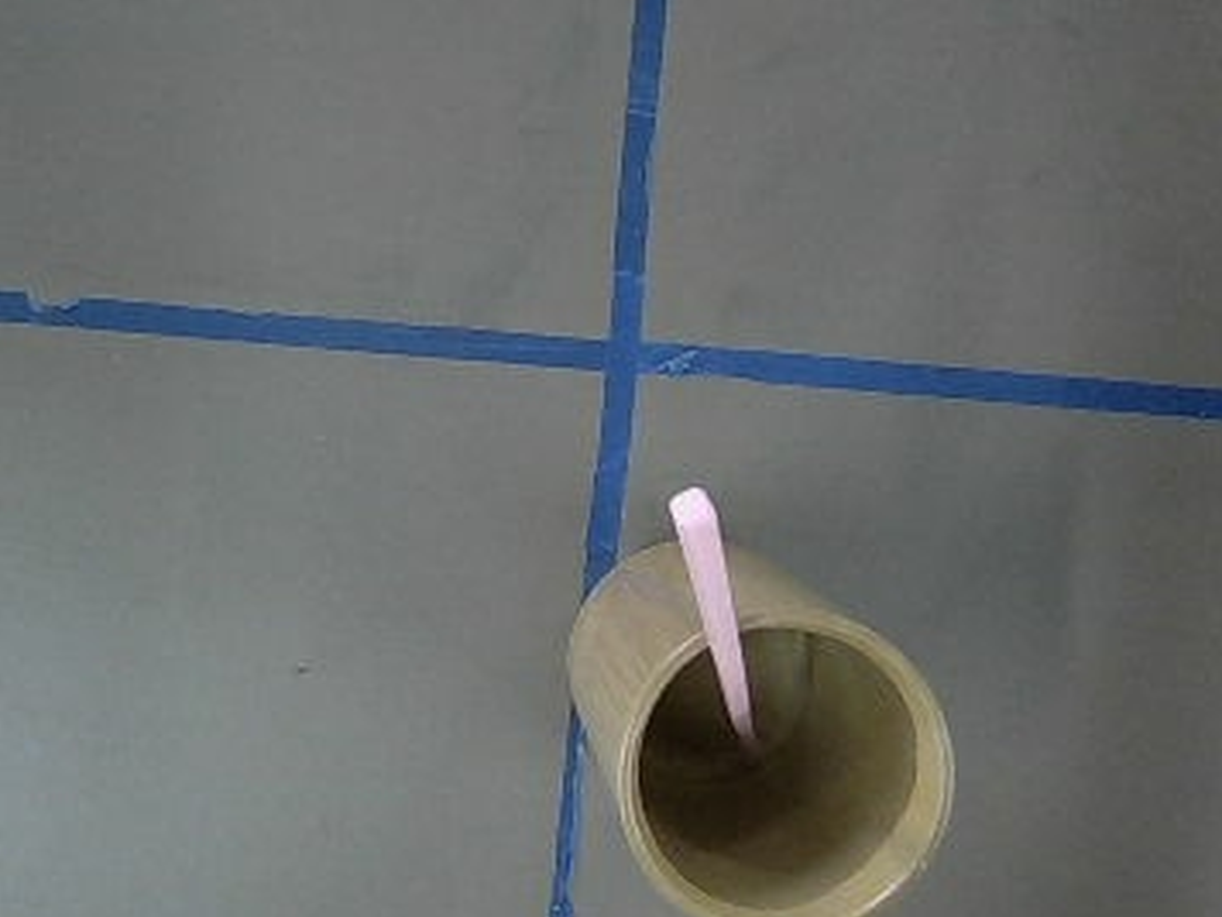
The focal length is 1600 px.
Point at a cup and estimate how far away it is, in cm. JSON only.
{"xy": [777, 846], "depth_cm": 43.2}
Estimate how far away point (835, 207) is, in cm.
49.9
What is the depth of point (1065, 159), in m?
0.50
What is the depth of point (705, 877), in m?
0.40
